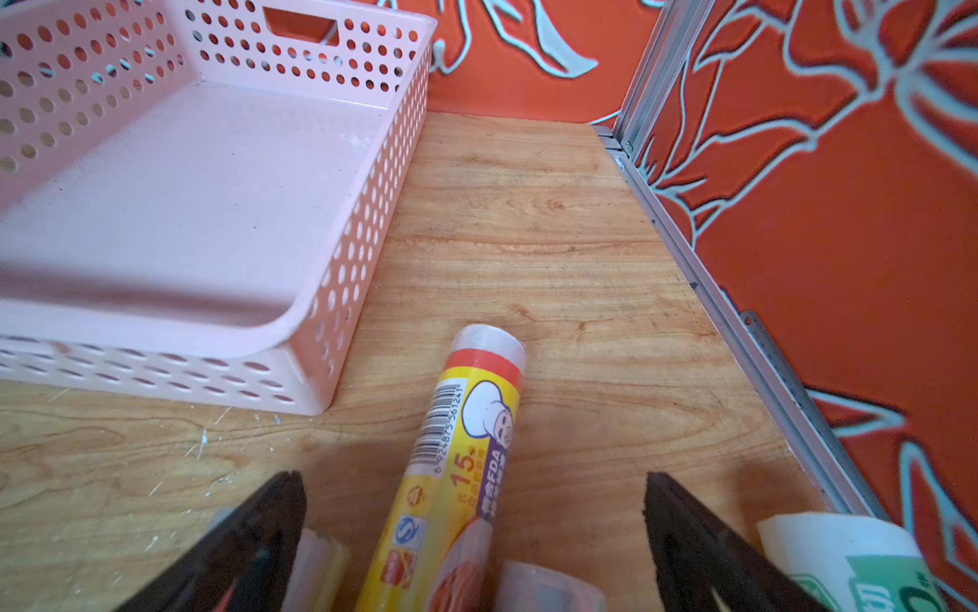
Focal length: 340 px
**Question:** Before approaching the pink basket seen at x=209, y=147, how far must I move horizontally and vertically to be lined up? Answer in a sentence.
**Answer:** Aligning the claw with the pink basket in the gripper's own frame takes 23.3cm left and 6.5cm up.

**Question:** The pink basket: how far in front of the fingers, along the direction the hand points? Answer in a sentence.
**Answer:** For the fingertips to be even with the pink basket, the arm must advance 25.0cm.

